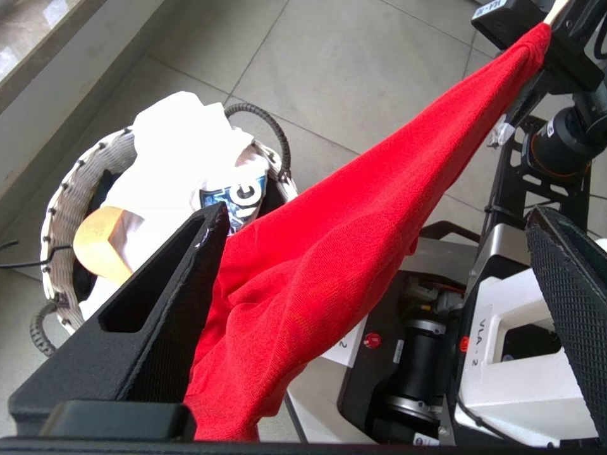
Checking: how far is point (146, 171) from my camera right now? 624 mm
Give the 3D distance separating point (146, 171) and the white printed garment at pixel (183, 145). 66 mm
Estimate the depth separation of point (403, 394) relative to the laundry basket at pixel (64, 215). 129 mm
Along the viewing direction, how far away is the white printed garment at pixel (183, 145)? 640 mm
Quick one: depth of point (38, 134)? 864 mm
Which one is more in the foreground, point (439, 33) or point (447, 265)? point (447, 265)
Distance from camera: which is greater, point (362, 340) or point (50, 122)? point (50, 122)
